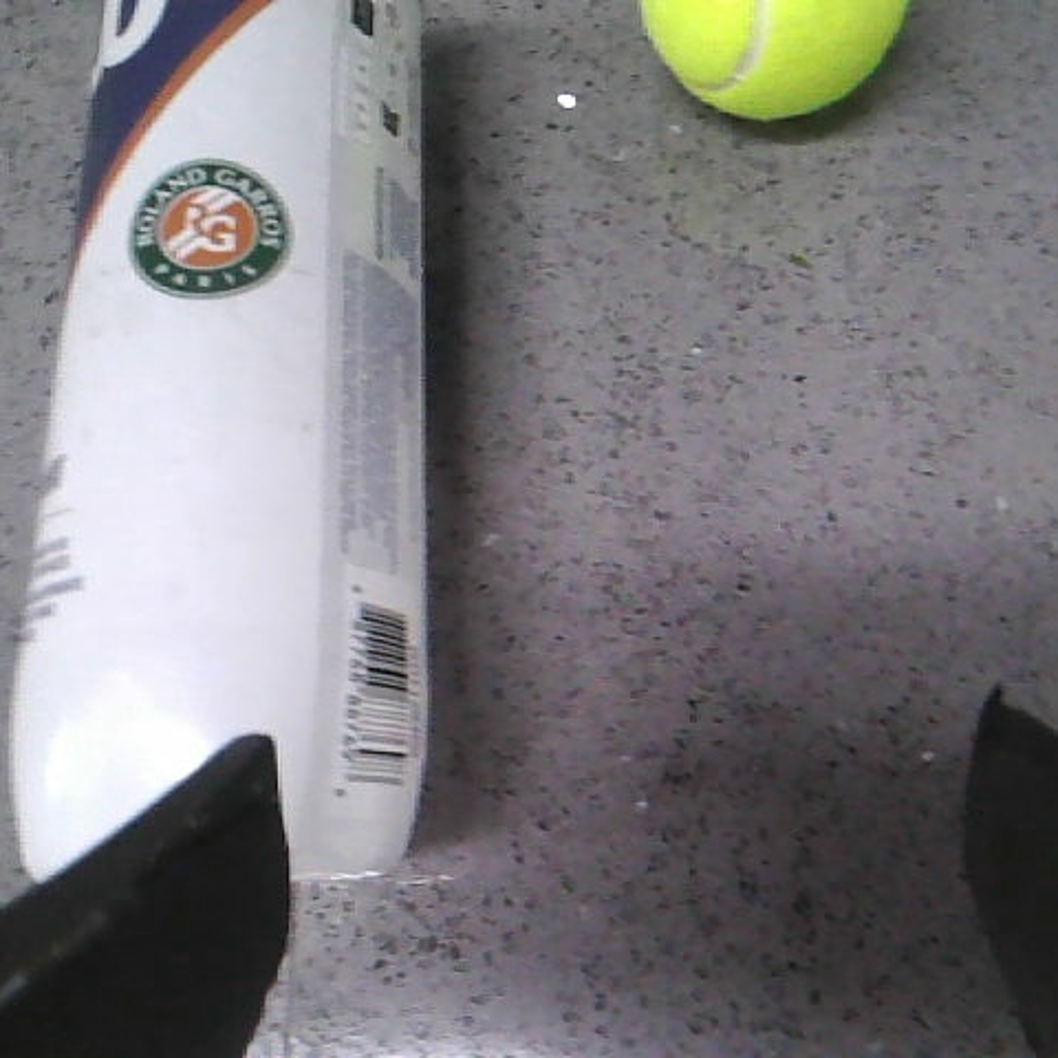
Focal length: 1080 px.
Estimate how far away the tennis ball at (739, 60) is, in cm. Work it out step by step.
True span ~ 5.3 cm
Opposite edges: (664, 60), (880, 60)
Apparent span = 880 - 664 = 216 px
Depth = focal length * true span / apparent span = 1080 * 5.3 / 216 = 26.5 cm
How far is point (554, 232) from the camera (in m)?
0.29
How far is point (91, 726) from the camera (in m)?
0.18
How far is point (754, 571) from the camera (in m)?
0.25
